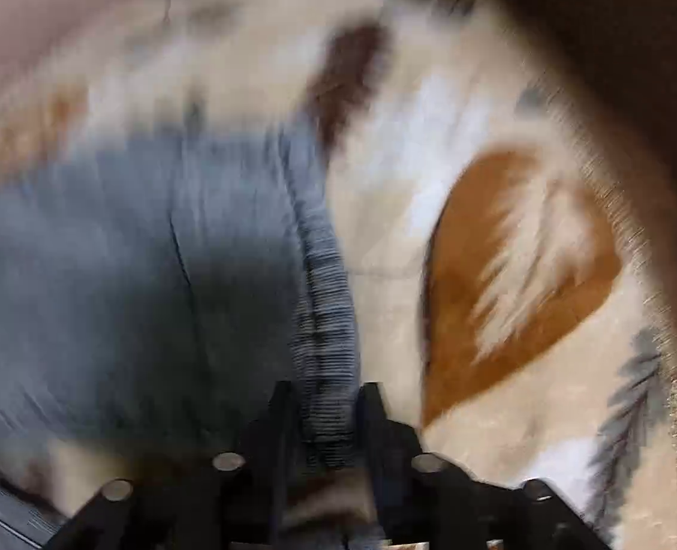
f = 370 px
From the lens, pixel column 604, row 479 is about 12.7 centimeters away.
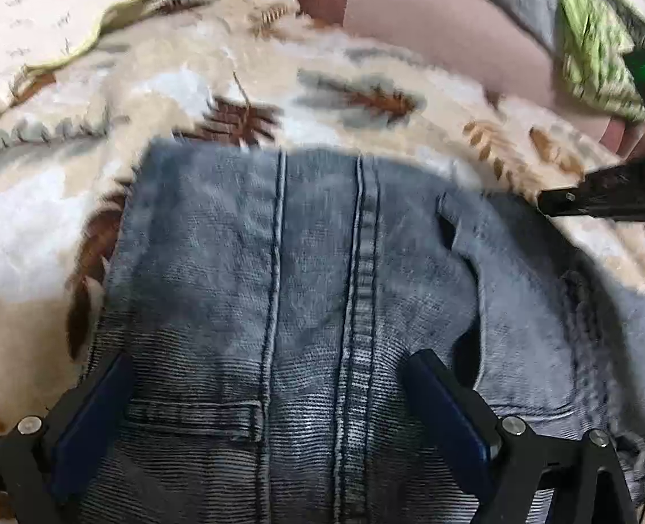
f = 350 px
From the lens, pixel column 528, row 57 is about 49.1 centimeters away.
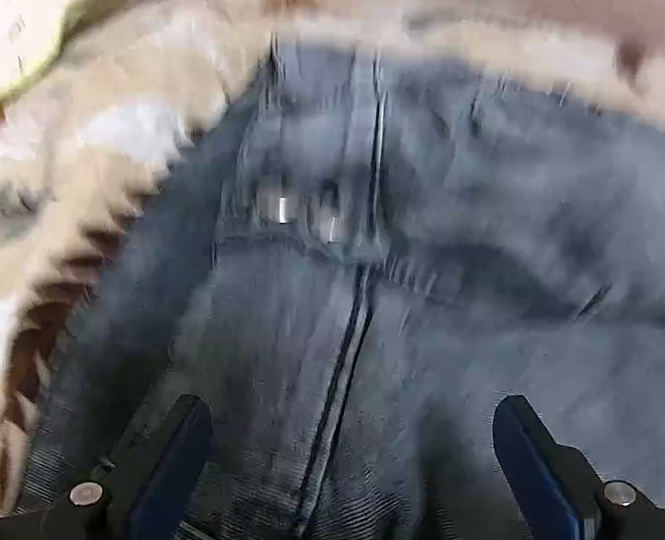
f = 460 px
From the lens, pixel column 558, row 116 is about 19.7 centimeters away.
